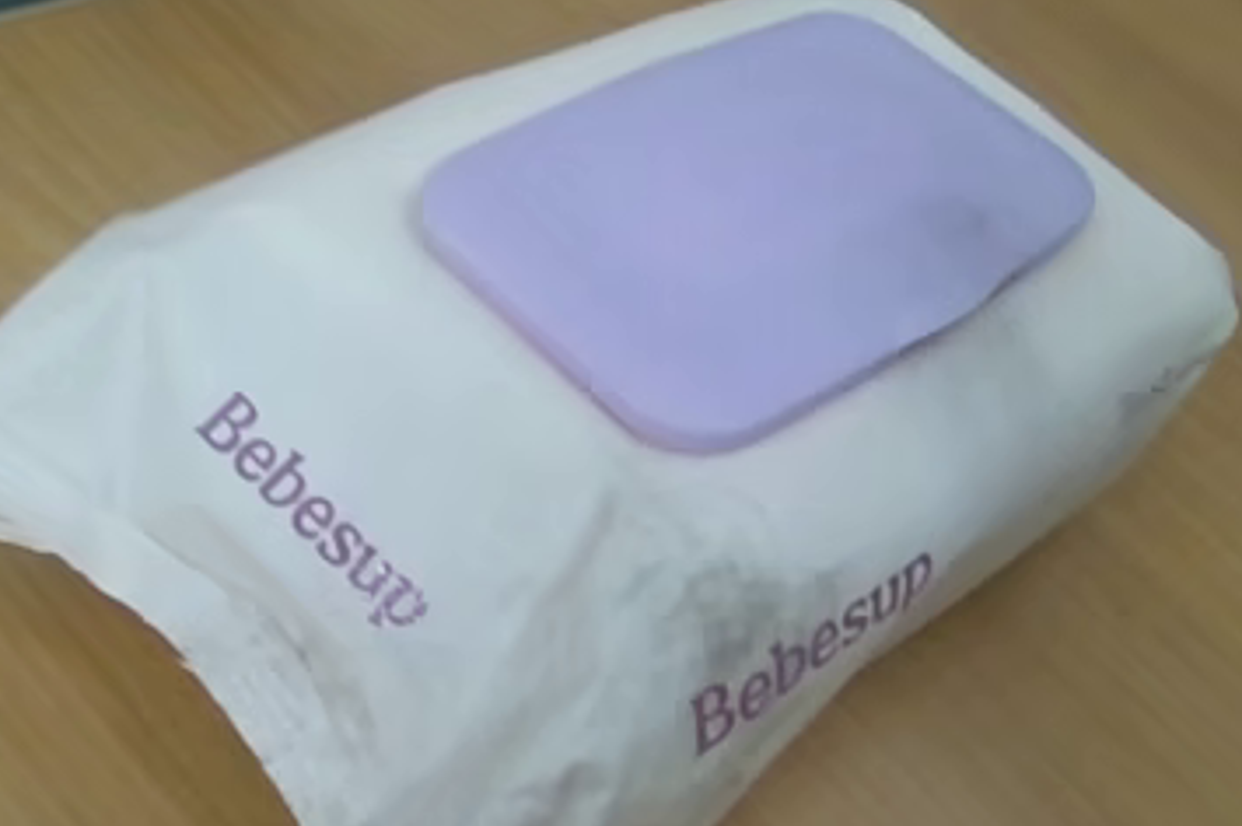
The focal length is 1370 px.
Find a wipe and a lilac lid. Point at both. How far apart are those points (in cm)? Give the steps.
Wipe: pixel (509, 638), depth ≈ 18.0 cm
Lilac lid: pixel (774, 208), depth ≈ 21.4 cm
Offset in the image plane ≈ 7.6 cm
Depth offset = 21.4 - 18.0 = 3.4 cm
Total distance = sqrt(offset in the image plane^2 + depth offset^2) = sqrt(7.6^2 + 3.4^2) = 8.3 cm
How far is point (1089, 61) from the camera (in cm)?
41.8
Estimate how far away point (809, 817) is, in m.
0.25
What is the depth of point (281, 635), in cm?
19.3
